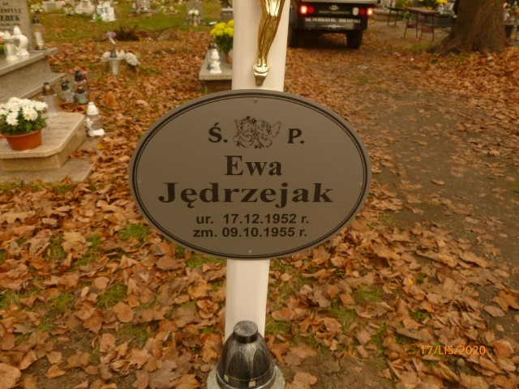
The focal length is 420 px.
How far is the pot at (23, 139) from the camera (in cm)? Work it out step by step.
Edge pixels: (4, 138), (41, 132)
Real size ≈ 19.9 cm
Size in pixels = √((41 - 4)² + (138 - 132)²) = 37 px
Depth = focal length · real size / size in pixels = 420 · 19.9 / 37 = 225.9 cm
